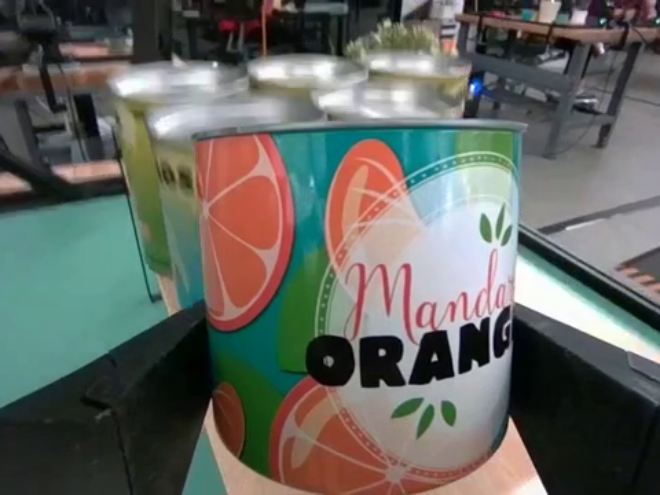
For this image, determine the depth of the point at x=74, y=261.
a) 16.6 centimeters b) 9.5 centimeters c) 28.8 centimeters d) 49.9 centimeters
d
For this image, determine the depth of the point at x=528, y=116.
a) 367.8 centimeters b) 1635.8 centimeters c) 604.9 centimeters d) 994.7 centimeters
a
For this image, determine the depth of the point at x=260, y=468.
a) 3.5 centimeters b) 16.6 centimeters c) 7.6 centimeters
c
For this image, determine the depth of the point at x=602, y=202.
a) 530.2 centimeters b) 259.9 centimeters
b
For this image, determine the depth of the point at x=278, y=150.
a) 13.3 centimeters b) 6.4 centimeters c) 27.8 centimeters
b
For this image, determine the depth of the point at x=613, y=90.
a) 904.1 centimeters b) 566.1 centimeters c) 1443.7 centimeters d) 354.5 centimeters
d
